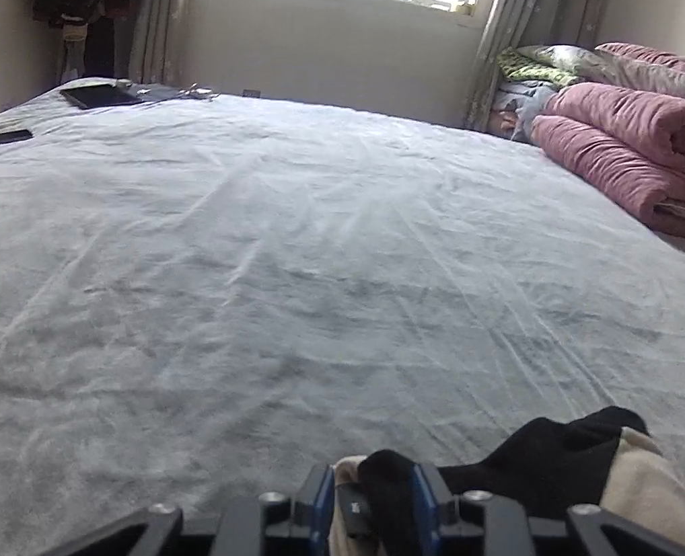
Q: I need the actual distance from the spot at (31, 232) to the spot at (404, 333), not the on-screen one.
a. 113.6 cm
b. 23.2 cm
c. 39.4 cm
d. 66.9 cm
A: c.
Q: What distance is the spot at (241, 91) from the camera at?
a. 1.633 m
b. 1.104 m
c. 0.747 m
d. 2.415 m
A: d.
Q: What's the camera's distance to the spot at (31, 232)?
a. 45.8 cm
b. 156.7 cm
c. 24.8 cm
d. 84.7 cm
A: a.
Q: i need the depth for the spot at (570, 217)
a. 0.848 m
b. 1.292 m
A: a.
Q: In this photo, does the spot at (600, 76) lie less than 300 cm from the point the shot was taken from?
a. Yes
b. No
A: a.
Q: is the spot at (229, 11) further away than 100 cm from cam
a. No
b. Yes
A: b.
